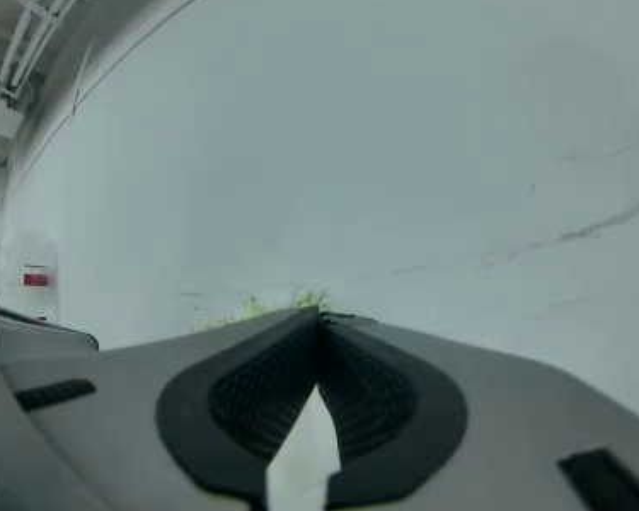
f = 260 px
How much farther from the camera is the spot at pixel (x=87, y=70) than the spot at pixel (x=189, y=280) in mm?

503mm.

How far is the spot at pixel (x=280, y=171) from me, looking through this camera in mm?

589mm.

Which is nearest the camera out of the spot at pixel (x=304, y=300) and the spot at pixel (x=125, y=186)?

The spot at pixel (x=304, y=300).

Q: distance between the spot at pixel (x=280, y=171) and the spot at pixel (x=125, y=186) in mm?

716mm.

